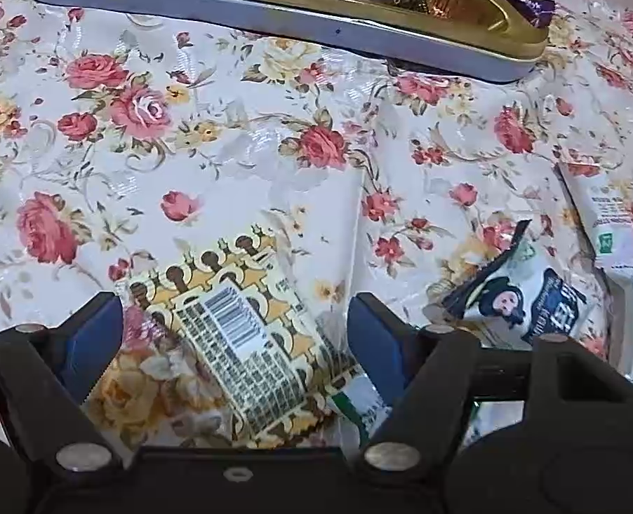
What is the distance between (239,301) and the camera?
6.41 inches

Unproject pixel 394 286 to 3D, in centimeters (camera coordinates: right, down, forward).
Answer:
(3.0, 1.2, 20.3)

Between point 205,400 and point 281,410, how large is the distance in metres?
0.026

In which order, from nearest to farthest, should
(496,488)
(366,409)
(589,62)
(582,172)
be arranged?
1. (496,488)
2. (366,409)
3. (582,172)
4. (589,62)

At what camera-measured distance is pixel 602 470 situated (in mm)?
58

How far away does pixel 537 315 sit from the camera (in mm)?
182

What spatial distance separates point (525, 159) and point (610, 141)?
3.21 inches

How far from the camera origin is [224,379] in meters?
0.153

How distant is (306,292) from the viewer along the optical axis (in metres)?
0.192

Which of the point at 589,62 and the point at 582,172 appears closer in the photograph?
the point at 582,172

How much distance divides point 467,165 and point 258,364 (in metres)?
0.143

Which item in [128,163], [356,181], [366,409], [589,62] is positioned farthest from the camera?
[589,62]

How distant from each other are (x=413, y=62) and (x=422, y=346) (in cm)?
18.8

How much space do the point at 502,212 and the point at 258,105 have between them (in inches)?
4.84

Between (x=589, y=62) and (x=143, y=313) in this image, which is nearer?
(x=143, y=313)

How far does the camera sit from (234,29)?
0.778ft

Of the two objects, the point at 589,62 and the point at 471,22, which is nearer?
the point at 471,22

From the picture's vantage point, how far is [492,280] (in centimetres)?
19.0

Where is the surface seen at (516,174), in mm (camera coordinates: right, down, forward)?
(101, -38, 247)

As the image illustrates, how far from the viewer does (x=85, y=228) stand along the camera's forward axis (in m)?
0.176

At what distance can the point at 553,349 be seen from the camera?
0.094 metres

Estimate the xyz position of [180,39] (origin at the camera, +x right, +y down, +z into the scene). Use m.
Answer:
(-0.064, -0.103, 0.227)

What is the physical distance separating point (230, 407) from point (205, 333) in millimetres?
24
